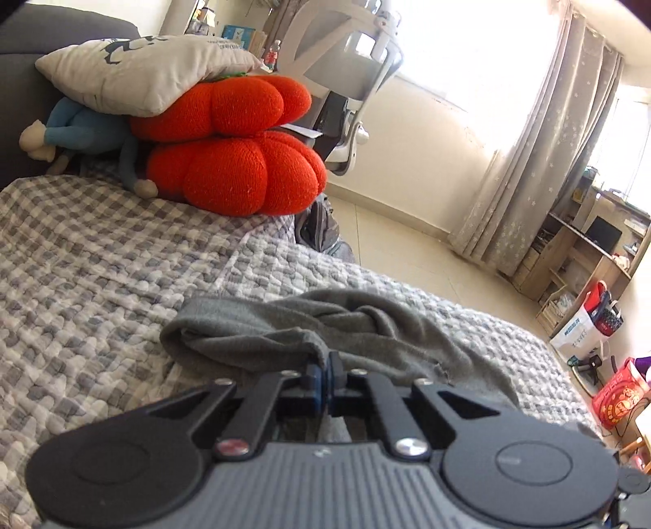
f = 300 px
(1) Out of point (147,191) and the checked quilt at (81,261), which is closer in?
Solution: the checked quilt at (81,261)
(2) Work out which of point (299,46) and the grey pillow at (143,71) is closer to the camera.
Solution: the grey pillow at (143,71)
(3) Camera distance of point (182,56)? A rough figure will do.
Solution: 361 mm
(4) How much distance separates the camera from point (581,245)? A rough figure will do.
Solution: 1785 mm
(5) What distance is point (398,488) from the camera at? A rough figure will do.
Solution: 47 mm
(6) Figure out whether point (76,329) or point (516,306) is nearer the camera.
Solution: point (76,329)
